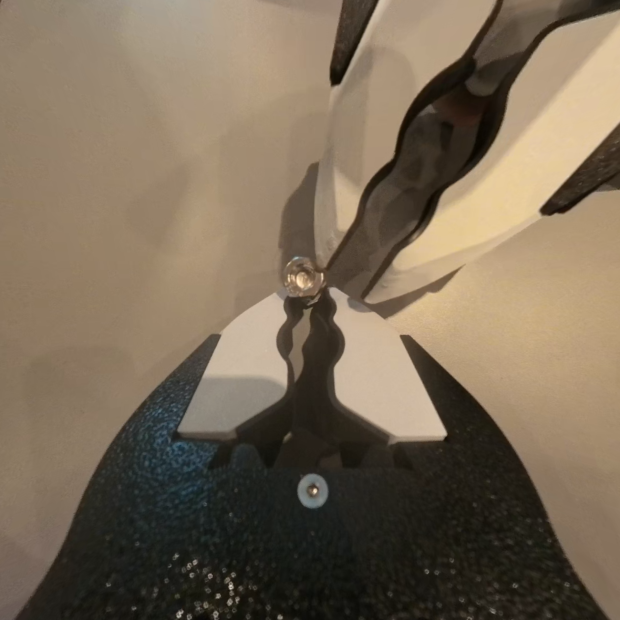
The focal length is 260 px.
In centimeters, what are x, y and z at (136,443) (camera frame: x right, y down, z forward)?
(-4.1, 3.1, 6.1)

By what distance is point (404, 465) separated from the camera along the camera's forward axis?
0.200 feet

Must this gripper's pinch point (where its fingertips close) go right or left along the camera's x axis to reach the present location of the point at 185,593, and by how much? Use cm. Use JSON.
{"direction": "left", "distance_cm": 1.9}

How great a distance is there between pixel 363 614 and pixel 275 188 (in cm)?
17.2

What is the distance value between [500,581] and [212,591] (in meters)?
0.04

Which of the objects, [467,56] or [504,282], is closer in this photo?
[467,56]

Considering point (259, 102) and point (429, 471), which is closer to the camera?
point (429, 471)

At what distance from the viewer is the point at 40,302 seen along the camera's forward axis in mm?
153

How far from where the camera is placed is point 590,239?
0.483 ft

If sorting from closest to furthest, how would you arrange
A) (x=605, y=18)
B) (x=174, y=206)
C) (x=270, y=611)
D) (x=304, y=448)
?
(x=270, y=611) → (x=605, y=18) → (x=304, y=448) → (x=174, y=206)

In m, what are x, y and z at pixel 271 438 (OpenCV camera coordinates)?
(-0.011, 0.036, 0.073)

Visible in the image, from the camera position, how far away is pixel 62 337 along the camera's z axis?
0.15m

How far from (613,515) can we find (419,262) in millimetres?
165

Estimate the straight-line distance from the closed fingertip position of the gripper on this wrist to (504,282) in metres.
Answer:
0.11

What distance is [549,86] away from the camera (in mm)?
64

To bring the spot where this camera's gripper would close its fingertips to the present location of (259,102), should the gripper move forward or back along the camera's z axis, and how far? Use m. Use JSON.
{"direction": "forward", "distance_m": 0.025}

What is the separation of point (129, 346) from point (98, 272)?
0.05 m

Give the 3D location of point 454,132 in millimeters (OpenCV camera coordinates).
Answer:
(89, -109, 160)

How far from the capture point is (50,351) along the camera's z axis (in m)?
0.15

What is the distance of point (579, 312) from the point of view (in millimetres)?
141

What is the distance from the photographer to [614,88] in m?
0.06

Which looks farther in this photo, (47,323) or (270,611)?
(47,323)

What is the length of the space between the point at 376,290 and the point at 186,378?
70 mm

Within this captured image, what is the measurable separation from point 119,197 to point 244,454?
0.18m

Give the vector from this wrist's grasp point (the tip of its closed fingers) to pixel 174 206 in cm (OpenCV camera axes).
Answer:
(-8.4, -5.5, 1.6)

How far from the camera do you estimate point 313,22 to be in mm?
177

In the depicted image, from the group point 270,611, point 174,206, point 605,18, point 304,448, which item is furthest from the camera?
point 174,206
